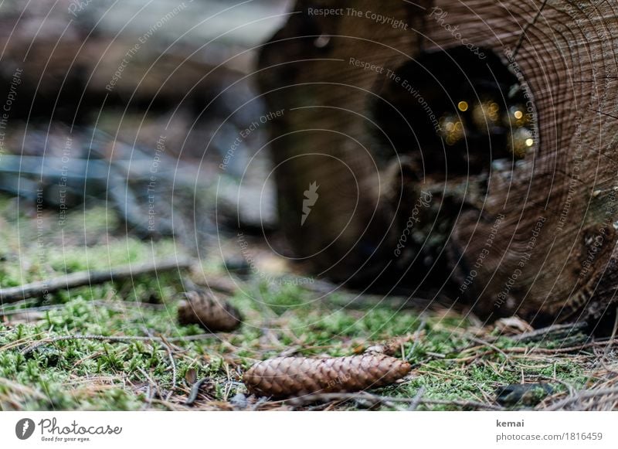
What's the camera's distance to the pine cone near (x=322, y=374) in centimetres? It's 50.7 centimetres away.
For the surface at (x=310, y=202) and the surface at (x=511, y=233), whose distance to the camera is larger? Looks like the surface at (x=310, y=202).
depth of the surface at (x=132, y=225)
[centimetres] Its depth is about 74.1 centimetres.
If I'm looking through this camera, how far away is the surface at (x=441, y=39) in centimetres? About 58.3 centimetres from the camera.
